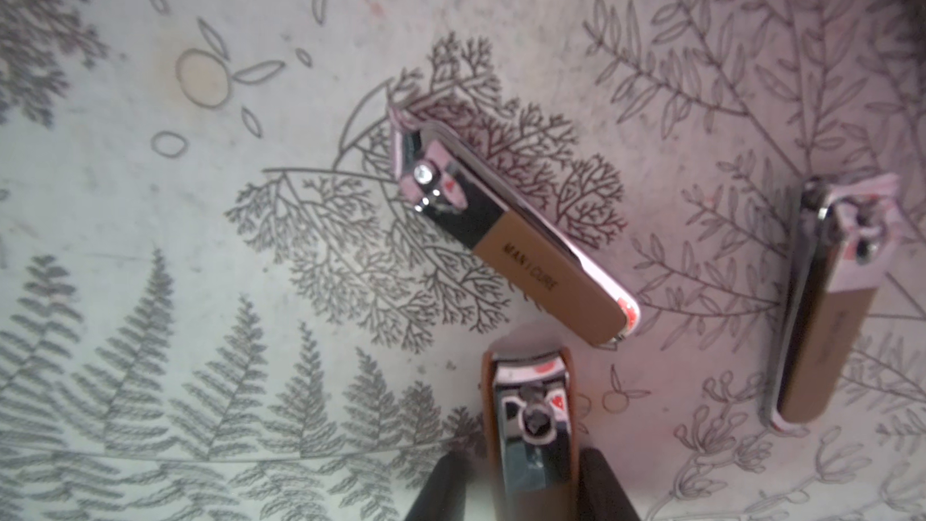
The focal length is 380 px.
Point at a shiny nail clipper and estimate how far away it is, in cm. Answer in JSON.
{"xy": [451, 185], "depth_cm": 6.3}
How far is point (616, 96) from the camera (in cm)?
7.0
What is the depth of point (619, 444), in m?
0.096
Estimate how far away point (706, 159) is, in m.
0.073
